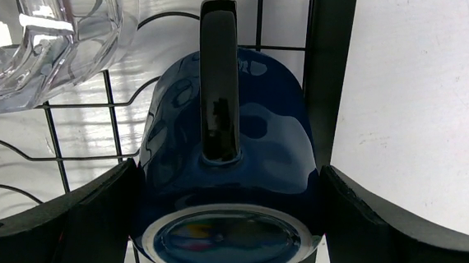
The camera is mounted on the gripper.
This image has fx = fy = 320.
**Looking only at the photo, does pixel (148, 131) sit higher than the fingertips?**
Yes

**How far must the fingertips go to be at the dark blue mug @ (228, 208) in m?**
Approximately 0.045 metres

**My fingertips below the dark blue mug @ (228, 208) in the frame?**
No

